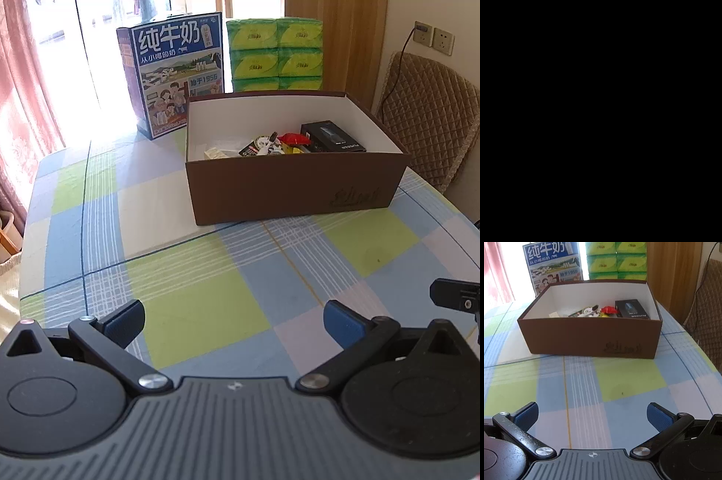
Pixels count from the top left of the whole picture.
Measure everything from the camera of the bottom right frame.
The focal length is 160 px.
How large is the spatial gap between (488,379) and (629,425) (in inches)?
15.59

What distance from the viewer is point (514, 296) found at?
141.7 cm

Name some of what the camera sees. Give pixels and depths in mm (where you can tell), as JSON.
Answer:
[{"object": "small white carton", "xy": [554, 315]}, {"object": "blue milk carton case", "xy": [553, 263], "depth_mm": 565}, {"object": "red wrapper", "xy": [610, 309], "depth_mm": 530}, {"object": "black packet", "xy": [631, 309], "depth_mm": 496}, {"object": "brown cardboard box", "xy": [593, 336], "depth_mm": 381}]

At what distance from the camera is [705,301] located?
0.782m

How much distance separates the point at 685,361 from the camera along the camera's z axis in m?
0.403

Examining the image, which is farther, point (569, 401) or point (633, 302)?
point (633, 302)

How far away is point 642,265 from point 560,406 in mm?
653

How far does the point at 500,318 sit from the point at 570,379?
505mm

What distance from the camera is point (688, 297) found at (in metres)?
0.957

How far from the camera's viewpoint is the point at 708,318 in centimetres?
79.3

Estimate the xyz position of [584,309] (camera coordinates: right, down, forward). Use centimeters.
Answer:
(-6.3, -17.8, 54.7)

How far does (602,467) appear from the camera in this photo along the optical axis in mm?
49

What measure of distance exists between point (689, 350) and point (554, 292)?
0.493 m

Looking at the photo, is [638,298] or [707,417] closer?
[707,417]

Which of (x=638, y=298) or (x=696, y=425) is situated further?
(x=638, y=298)

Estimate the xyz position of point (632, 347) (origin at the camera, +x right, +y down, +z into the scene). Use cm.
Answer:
(7.1, -3.3, 39.2)

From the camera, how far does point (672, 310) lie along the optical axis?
1008mm

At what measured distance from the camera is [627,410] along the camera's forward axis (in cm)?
32.2
